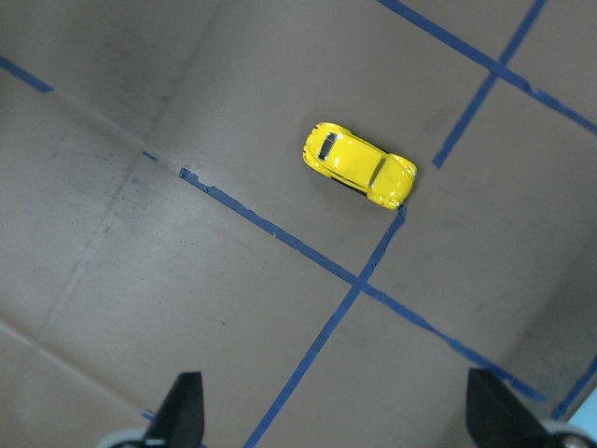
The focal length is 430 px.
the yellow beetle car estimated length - 4.2 inches
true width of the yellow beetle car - 1.7 inches
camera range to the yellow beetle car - 15.2 inches
